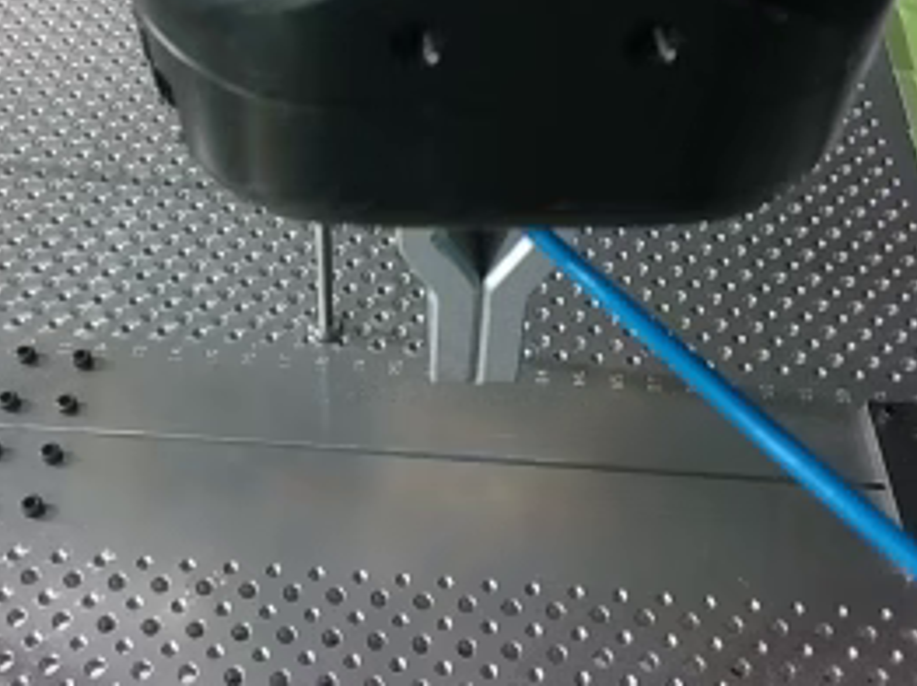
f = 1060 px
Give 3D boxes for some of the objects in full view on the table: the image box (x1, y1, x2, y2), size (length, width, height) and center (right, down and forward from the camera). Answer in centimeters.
- thin metal rod: [315, 224, 340, 343], [4.7, 0.9, 3.8], [-7.2, -3.1, 58.2] cm

